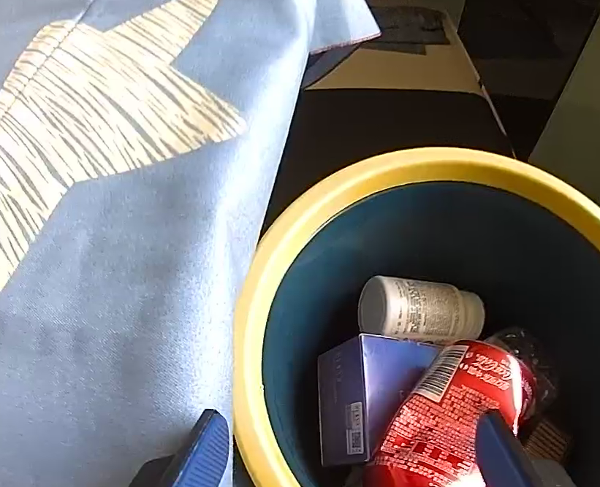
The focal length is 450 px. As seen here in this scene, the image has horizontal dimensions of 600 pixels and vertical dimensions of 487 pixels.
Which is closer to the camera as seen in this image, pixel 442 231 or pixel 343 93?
pixel 442 231

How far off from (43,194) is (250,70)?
0.110 m

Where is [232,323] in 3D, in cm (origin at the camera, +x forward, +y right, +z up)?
(14.4, -2.2, -2.6)

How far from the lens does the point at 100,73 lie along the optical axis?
0.716 ft

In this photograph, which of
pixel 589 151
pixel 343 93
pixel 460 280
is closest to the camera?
pixel 460 280

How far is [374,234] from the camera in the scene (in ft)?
0.840

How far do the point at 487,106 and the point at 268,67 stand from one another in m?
1.171

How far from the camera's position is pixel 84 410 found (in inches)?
4.93

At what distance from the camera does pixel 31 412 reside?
4.96 inches

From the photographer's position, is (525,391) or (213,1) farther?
(213,1)

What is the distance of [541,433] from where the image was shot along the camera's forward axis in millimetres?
224

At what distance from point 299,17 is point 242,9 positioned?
0.034 meters

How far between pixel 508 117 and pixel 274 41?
994mm

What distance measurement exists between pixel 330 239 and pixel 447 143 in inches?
38.50

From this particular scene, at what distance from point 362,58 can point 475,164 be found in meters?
1.245

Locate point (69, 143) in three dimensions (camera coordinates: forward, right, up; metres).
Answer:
(0.191, -0.110, 0.050)

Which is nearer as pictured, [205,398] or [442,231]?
[205,398]

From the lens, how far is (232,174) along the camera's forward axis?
16.7 centimetres

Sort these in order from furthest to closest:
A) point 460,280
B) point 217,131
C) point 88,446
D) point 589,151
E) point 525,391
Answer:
point 589,151 > point 460,280 > point 525,391 > point 217,131 > point 88,446

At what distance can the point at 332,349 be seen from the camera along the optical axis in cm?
28.0

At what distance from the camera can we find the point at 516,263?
0.258 m

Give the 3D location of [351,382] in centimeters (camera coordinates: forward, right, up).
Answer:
(25.5, 3.0, -8.2)

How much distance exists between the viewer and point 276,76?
0.206 m
